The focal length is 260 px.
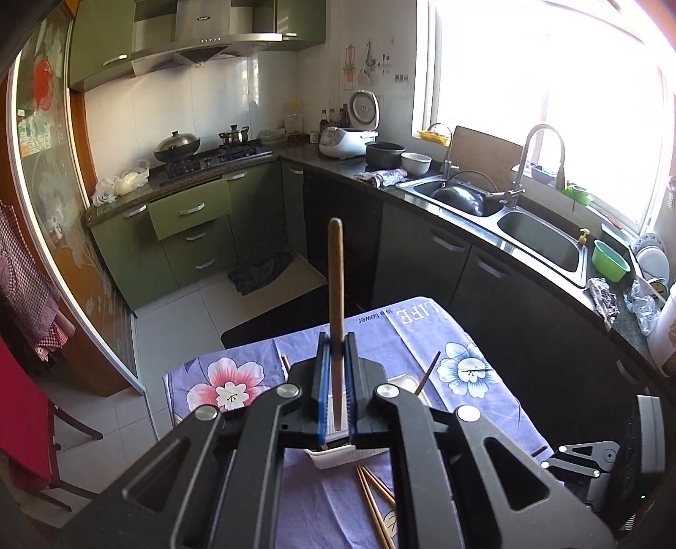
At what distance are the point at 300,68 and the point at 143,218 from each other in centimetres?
171.7

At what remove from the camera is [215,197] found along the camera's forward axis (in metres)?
1.316

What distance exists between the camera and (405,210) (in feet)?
3.040

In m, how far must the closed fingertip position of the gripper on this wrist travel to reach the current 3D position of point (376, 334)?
0.422

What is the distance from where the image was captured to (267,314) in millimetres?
1548

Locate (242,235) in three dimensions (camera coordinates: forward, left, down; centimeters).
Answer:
(167.2, 62.8, -28.3)

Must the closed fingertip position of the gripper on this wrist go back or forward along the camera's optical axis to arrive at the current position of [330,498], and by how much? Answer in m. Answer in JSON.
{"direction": "forward", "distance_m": 0.151}

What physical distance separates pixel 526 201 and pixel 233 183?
160.5 centimetres

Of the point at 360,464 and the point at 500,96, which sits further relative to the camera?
the point at 500,96

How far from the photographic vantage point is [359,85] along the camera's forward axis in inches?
55.61

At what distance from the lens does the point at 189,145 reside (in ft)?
4.173

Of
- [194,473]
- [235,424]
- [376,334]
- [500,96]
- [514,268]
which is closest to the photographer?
[194,473]

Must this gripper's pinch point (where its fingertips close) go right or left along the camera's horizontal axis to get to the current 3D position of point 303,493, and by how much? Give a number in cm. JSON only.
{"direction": "left", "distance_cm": 4.7}

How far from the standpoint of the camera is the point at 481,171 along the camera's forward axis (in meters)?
1.046

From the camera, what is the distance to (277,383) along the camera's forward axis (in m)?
0.440

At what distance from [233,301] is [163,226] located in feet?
2.233

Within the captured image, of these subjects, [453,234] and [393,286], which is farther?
[393,286]

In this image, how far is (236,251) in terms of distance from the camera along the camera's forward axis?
5.639ft

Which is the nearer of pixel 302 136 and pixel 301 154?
pixel 301 154

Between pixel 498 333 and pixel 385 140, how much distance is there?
4.349ft

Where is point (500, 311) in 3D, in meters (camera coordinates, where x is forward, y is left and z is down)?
(0.736, -0.548, 0.113)

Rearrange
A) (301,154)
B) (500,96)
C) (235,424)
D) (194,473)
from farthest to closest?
1. (301,154)
2. (500,96)
3. (235,424)
4. (194,473)

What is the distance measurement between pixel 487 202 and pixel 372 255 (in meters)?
0.586

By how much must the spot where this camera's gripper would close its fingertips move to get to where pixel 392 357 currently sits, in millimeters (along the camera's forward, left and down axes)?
(357, -112, 124)

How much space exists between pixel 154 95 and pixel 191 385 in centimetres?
192.8

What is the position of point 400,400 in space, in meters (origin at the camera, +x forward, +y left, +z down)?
(0.076, -0.021, 0.040)

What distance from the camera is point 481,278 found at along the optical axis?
2.499 feet
